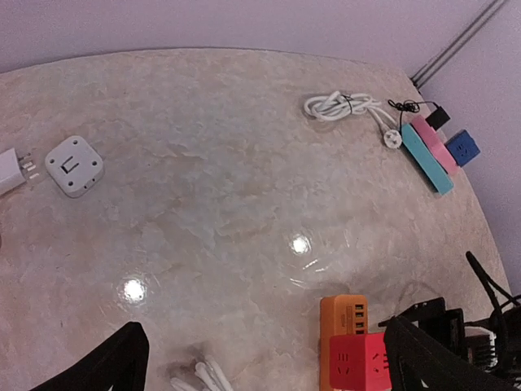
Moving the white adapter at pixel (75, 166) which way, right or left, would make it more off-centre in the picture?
Left
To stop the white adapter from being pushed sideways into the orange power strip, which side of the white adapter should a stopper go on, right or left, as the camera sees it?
Right
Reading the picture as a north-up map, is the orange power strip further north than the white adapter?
No
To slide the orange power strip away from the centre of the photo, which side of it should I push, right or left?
Left
